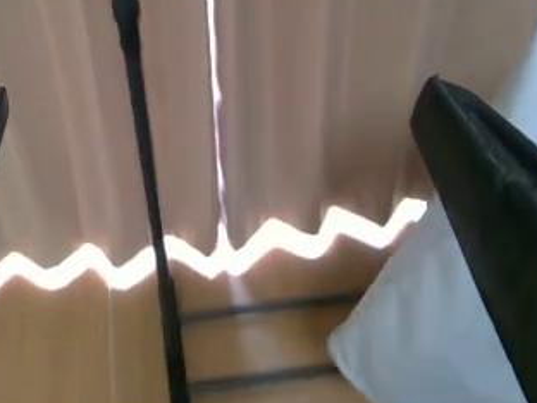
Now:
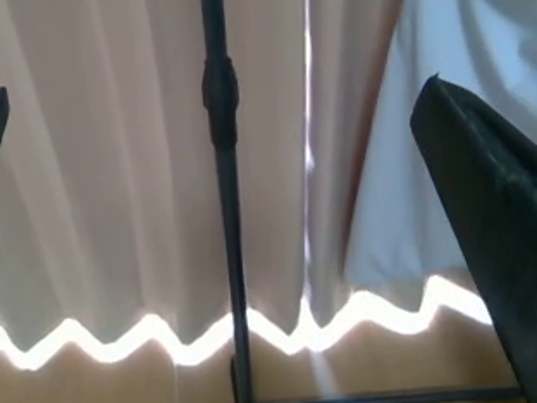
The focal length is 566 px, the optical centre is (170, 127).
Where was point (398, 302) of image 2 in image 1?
[302, 227]
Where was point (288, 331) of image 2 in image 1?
[207, 253]
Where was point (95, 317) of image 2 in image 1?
[38, 247]
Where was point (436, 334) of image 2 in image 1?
[335, 258]
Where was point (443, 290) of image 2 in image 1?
[343, 218]
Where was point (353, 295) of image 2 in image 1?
[264, 221]
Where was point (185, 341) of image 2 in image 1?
[117, 265]
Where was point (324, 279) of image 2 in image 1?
[237, 206]
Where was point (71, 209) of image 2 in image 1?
[14, 143]
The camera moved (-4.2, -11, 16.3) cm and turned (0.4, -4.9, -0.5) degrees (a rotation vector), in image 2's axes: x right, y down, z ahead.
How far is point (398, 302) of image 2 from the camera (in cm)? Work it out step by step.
Match in image 1: (302, 227)
Lens distortion: small
With the camera's turn undone = (302, 227) rotated by (-0.4, 4.9, 0.5) degrees = (353, 235)
Parallax in y = 235 - 302 = -67 px
Pixels from centre = 235 - 127 = 108 px
Depth = (focal length * move down - pixels from centre * move ahead) / parallax = (566 * (-11) - 108 * 16.3) / (-67) = (-6226 - 1760.4) / (-67) = -7986.4 / (-67) = 119.2 cm
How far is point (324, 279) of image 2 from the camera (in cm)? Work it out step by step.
Match in image 1: (237, 206)
Lens distortion: small
With the camera's turn undone = (237, 206) rotated by (-0.4, 4.9, 0.5) degrees = (286, 212)
Parallax in y = 212 - 279 = -67 px
Pixels from centre = 212 - 127 = 85 px
Depth = (focal length * move down - pixels from centre * move ahead) / parallax = (566 * (-11) - 85 * 16.3) / (-67) = (-6226 - 1385.5) / (-67) = -7611.5 / (-67) = 113.6 cm
